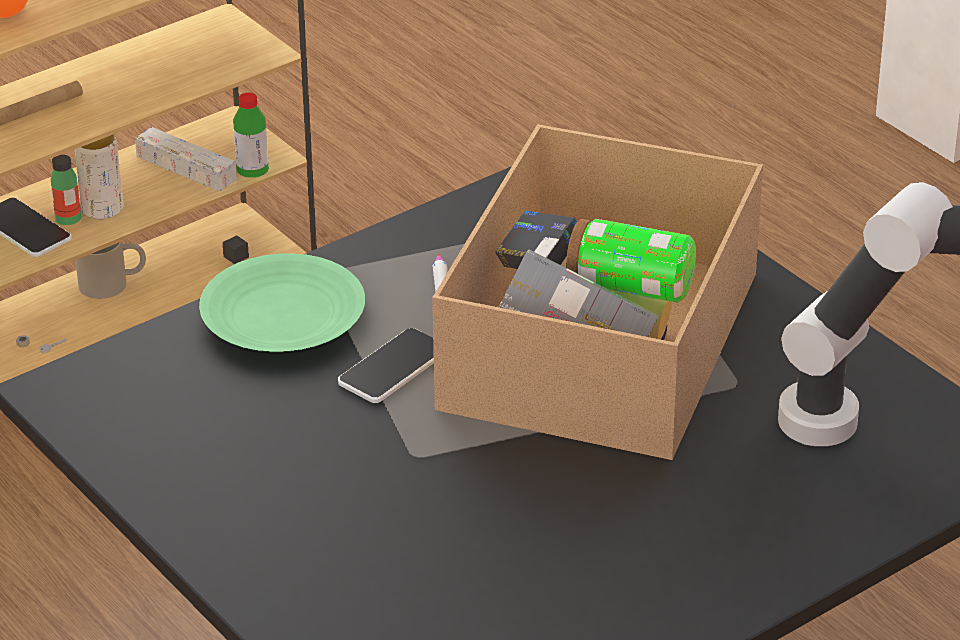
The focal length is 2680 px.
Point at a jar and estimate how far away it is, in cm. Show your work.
Location: (633, 259)
Edges: (568, 247), (693, 271)
Span in pixels = √((693 − 568)² + (271 − 247)²) = 127 px
Real span ≈ 15.5 cm
Depth = focal length × real span / span in pixels = 2680 × 15.5 / 127 = 327.1 cm
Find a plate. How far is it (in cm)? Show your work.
Location: (282, 302)
Edges: (200, 302), (364, 302)
Span in pixels = 364 − 200 = 164 px
Real span ≈ 20.9 cm
Depth = focal length × real span / span in pixels = 2680 × 20.9 / 164 = 341.5 cm
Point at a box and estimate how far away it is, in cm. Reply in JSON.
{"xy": [537, 238], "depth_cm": 329.4}
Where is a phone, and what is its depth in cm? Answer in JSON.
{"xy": [390, 366], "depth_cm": 332.6}
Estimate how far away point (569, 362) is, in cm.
315.5
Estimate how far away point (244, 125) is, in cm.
438.0
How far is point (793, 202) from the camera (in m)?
4.740
